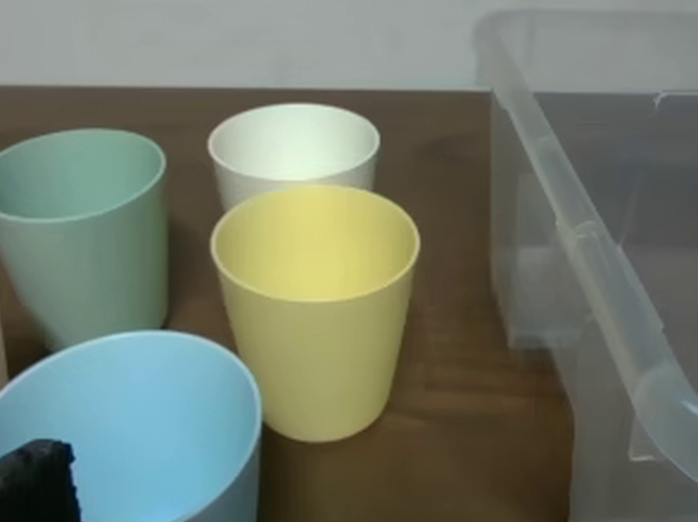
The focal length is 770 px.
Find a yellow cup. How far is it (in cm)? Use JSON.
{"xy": [316, 245], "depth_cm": 32.9}
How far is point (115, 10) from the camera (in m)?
0.56
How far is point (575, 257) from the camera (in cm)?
20.4
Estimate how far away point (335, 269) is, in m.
0.33
